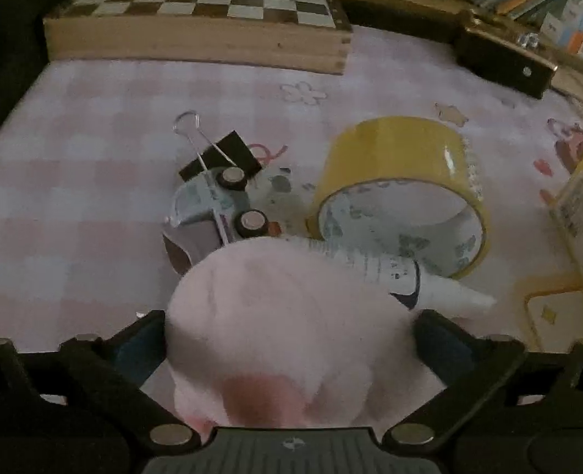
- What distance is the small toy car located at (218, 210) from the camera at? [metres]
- 0.187 metres.
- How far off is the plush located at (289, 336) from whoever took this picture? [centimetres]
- 11.9 centimetres.
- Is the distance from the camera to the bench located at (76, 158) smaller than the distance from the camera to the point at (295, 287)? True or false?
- False.
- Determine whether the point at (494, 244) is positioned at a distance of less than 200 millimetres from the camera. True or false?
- False.
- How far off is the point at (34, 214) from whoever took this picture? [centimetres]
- 21.5 centimetres.
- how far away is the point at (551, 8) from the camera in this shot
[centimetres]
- 50.1 centimetres.
